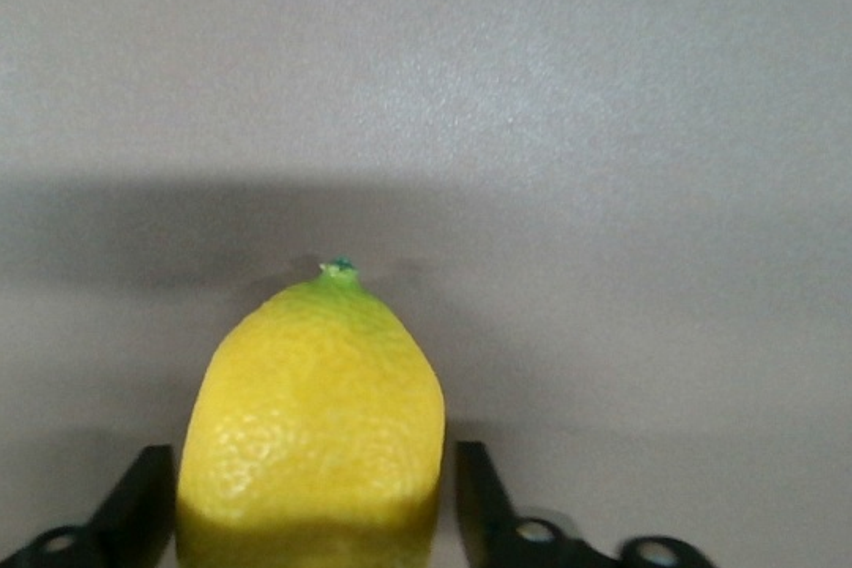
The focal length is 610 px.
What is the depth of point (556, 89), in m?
0.159
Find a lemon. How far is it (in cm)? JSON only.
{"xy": [308, 491], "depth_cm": 11.2}
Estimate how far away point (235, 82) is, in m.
0.160
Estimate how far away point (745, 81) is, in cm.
15.7
